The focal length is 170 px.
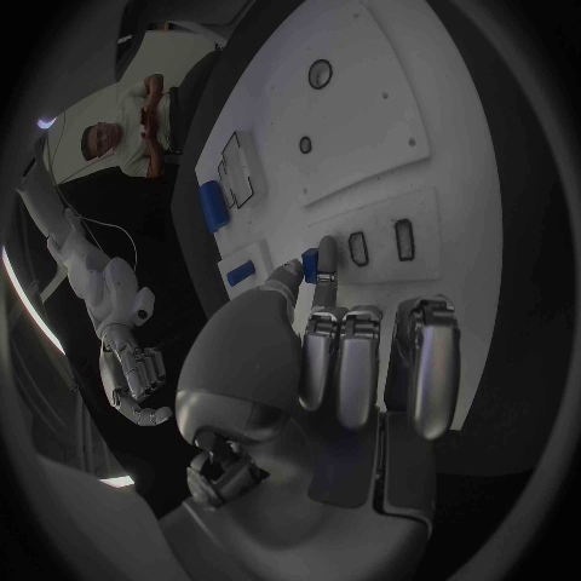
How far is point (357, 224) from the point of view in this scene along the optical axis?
0.395ft

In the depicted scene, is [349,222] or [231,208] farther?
[231,208]

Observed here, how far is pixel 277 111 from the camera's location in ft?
0.400

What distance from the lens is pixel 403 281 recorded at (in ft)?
0.389

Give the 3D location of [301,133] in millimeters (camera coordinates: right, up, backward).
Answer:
(8, 109, -118)

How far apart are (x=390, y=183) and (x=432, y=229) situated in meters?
0.040

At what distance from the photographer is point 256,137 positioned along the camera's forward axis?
6.25 inches

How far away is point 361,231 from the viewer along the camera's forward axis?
0.120 m

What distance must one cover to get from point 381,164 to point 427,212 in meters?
0.041

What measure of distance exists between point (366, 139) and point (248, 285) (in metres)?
0.216

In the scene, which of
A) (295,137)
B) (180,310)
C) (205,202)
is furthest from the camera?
(180,310)

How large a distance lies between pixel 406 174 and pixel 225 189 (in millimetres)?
230

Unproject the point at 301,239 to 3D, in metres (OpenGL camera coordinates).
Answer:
(0.009, 0.042, -0.161)

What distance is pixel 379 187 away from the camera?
0.105m

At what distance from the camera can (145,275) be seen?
102.4cm

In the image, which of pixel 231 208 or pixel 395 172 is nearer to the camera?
pixel 395 172

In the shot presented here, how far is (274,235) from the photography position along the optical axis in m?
0.199

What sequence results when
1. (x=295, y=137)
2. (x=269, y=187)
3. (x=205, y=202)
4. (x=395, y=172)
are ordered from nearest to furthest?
(x=395, y=172) < (x=295, y=137) < (x=269, y=187) < (x=205, y=202)

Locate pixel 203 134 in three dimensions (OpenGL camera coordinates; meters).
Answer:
(-0.167, 0.236, -0.231)

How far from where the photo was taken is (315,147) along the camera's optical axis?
0.381 feet

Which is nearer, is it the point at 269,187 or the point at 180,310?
the point at 269,187

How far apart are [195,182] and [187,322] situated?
134.1cm

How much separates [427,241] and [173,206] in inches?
26.69
